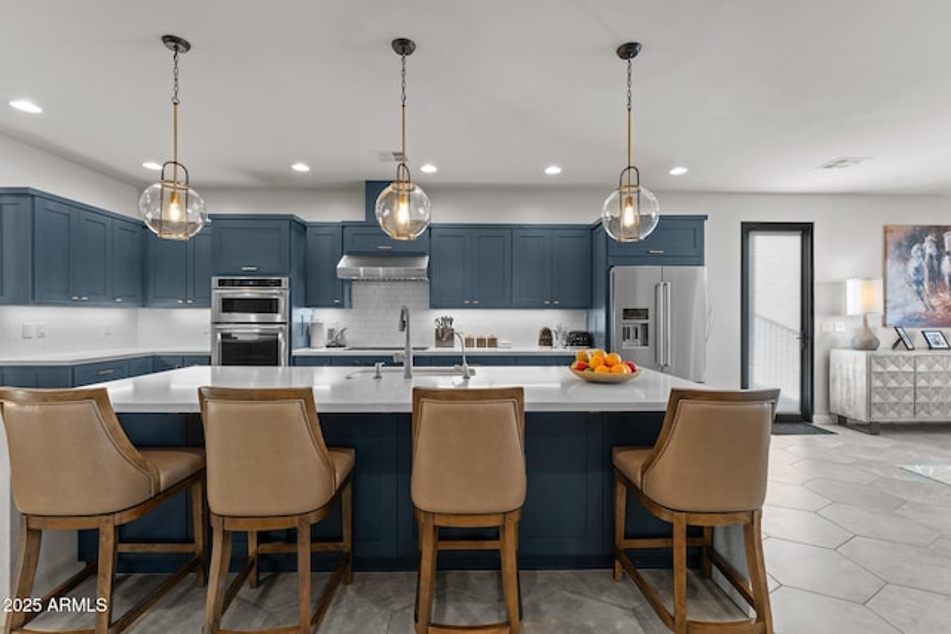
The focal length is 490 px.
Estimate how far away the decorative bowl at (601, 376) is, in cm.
239.5
